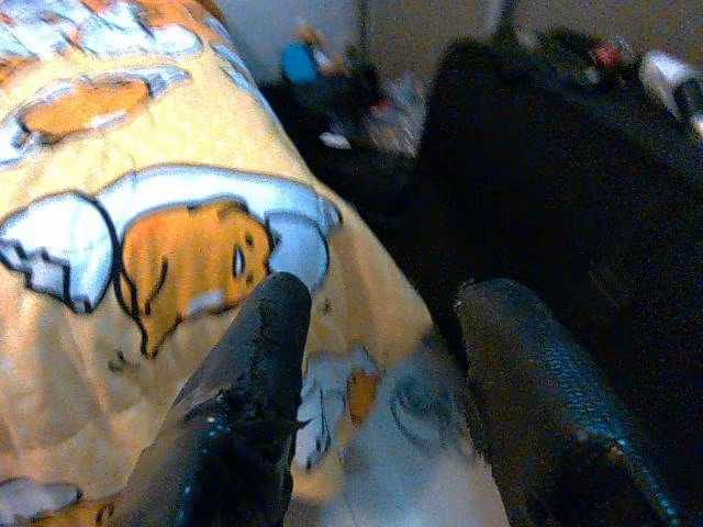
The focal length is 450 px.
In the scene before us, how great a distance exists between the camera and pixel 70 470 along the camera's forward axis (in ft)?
1.451

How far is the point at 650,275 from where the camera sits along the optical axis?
0.457 m

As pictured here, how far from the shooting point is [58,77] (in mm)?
574

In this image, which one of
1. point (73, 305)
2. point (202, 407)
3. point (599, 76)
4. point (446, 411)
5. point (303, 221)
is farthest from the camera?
point (446, 411)

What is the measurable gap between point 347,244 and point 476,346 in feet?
1.349

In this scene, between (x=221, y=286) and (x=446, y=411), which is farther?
(x=446, y=411)

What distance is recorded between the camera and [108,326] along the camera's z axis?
0.399 meters

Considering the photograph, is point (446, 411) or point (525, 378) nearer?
point (525, 378)

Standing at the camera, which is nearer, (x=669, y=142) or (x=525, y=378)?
(x=525, y=378)

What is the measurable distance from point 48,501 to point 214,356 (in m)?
0.536

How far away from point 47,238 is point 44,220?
0.068 ft

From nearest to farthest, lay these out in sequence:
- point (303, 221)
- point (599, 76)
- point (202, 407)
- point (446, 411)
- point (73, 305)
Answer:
point (202, 407) → point (73, 305) → point (303, 221) → point (599, 76) → point (446, 411)

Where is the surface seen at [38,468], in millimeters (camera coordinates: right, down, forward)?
(-301, 203, 432)

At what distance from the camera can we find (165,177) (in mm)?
433

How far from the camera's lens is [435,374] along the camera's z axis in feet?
3.010

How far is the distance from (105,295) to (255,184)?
0.557 feet

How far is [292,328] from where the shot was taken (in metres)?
0.083

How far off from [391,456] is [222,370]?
2.741 feet

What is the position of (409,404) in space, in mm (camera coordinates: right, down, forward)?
(118, 288, 877)

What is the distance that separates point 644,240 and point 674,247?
31mm

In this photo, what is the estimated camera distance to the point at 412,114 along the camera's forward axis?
1035mm

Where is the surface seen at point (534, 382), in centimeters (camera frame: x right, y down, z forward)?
(2.7, 1.8, 6.6)

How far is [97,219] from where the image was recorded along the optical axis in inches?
15.84
